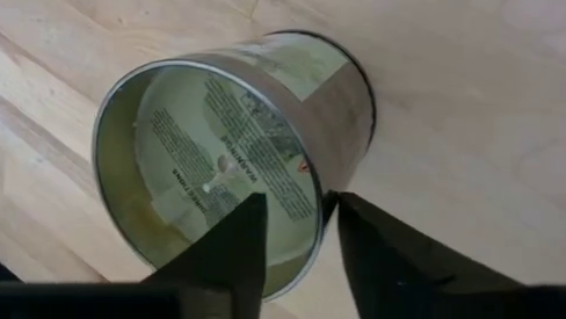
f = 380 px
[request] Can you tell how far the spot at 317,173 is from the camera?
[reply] 9.4 cm
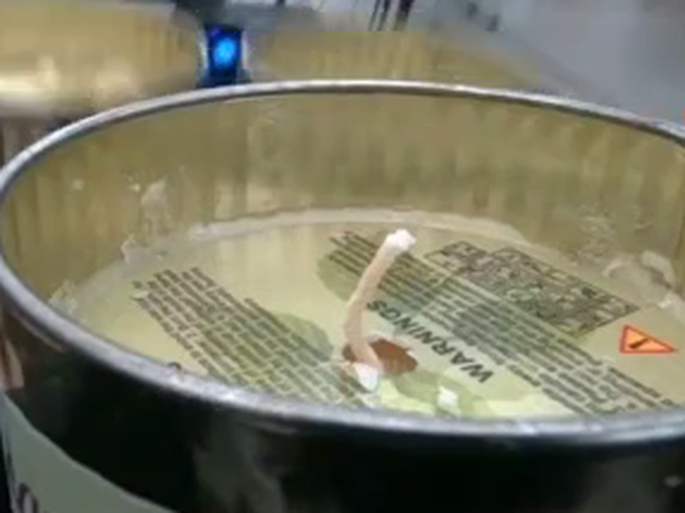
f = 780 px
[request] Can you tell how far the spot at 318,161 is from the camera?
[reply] 12.3 cm
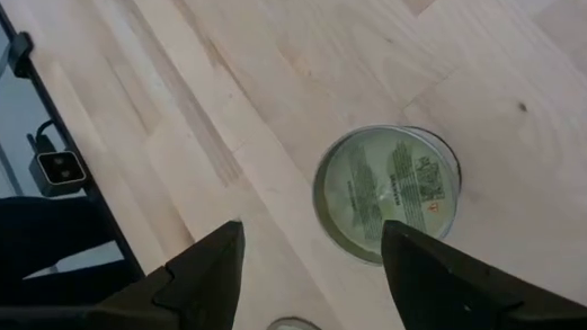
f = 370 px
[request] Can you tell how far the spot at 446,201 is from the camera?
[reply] 19.4 cm
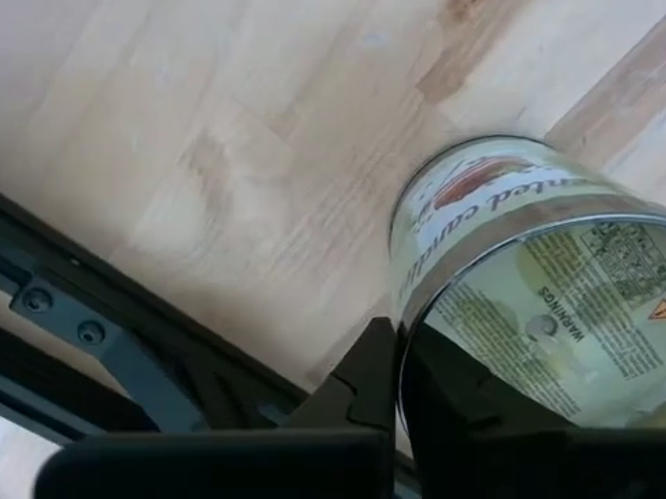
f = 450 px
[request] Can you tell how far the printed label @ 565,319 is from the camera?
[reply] 12.4 cm
